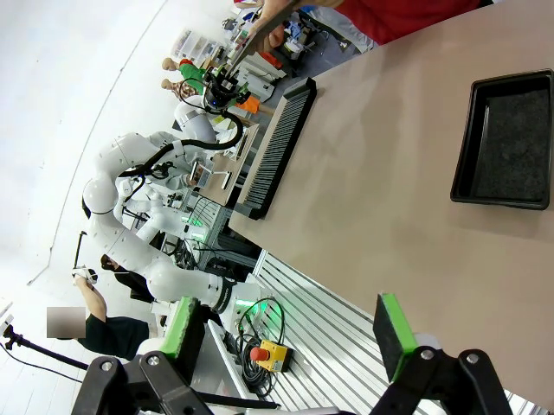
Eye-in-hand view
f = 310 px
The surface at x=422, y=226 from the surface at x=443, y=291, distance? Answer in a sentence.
A straight line from the surface at x=422, y=226 to the surface at x=443, y=291 would be 4.3 inches long.
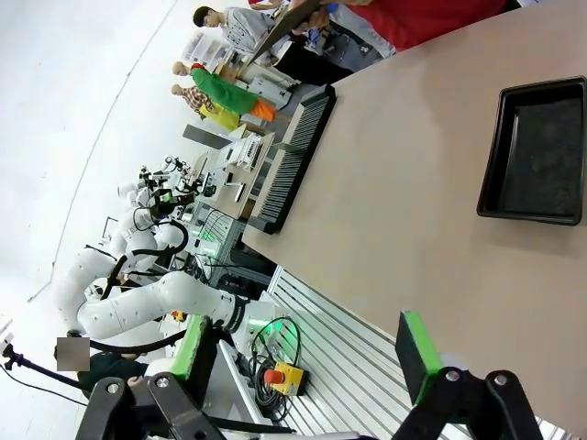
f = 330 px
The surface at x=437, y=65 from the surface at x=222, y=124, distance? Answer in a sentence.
A straight line from the surface at x=437, y=65 to the surface at x=222, y=124 would be 179.2 inches long.
